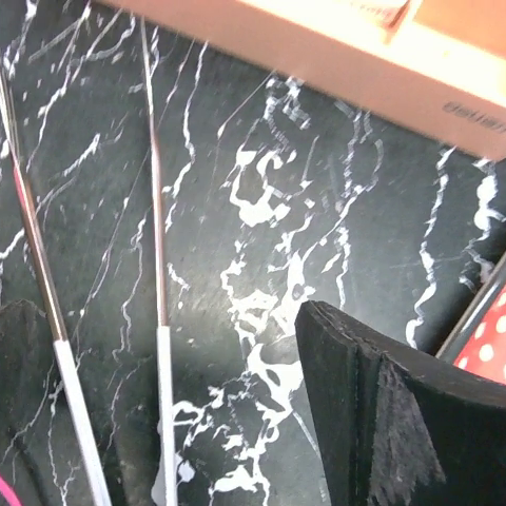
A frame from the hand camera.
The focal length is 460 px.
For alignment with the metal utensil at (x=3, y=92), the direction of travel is left.
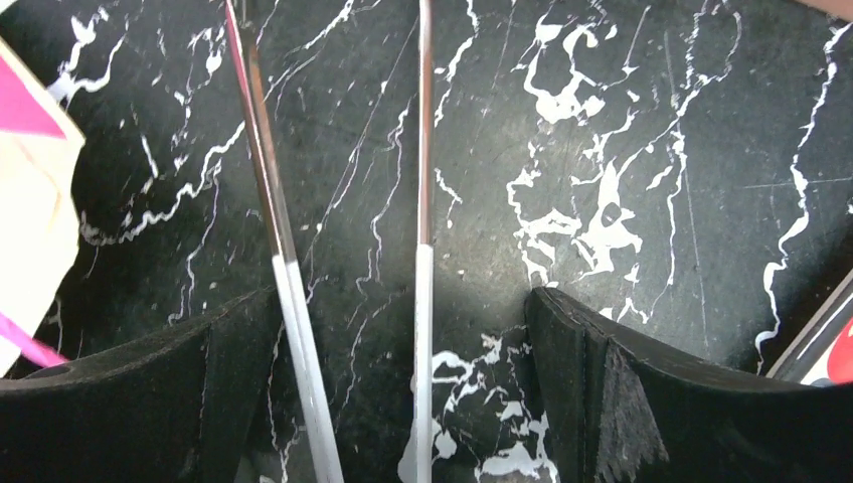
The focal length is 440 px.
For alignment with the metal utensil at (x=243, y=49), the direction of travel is left.
